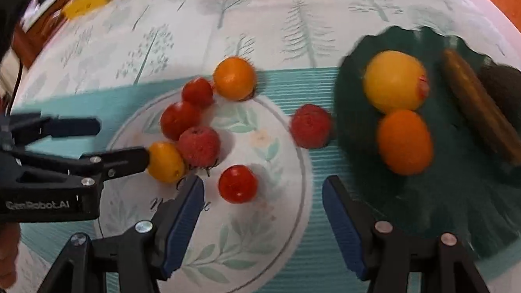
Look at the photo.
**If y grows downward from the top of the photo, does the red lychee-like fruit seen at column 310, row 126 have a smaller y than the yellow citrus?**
No.

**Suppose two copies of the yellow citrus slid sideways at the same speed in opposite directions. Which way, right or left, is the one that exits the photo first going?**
Right.

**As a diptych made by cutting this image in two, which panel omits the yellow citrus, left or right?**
Left.

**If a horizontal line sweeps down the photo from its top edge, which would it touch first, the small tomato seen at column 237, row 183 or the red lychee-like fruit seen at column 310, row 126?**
The red lychee-like fruit.

